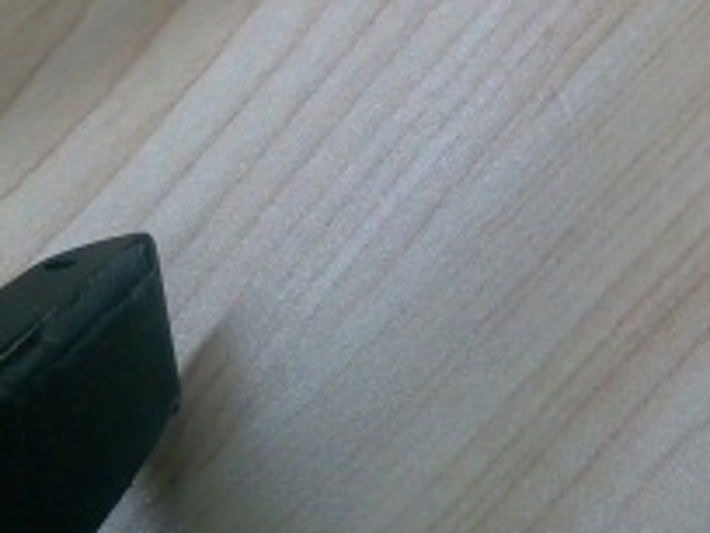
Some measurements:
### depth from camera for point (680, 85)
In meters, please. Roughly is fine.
Maybe 0.11 m.

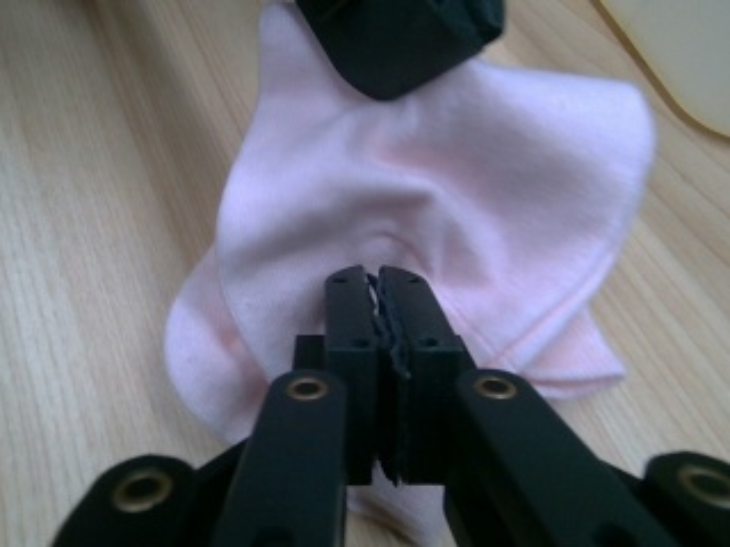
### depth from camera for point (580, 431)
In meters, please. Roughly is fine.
Maybe 0.12 m.

